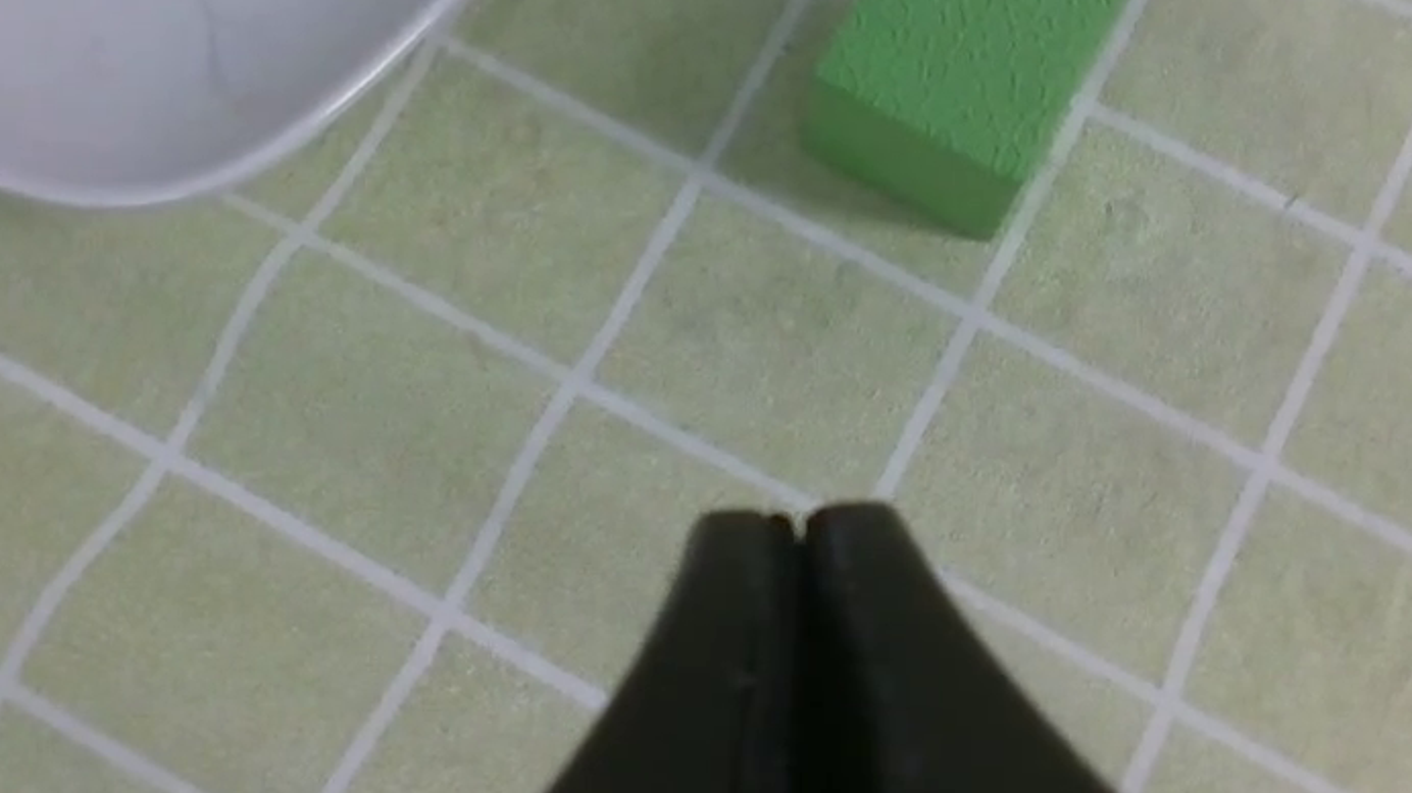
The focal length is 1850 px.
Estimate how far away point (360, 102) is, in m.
0.295
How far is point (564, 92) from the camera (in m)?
0.297
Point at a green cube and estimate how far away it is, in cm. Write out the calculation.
Location: (964, 56)
Endpoints: (848, 11), (1063, 119)
Size in the image = sqrt((1063 - 848)**2 + (119 - 11)**2) = 241 px
Actual size ~ 3.4 cm
Distance from the camera = focal length * actual size / size in the image = 1850 * 3.4 / 241 = 26.1 cm
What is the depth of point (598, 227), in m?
0.290
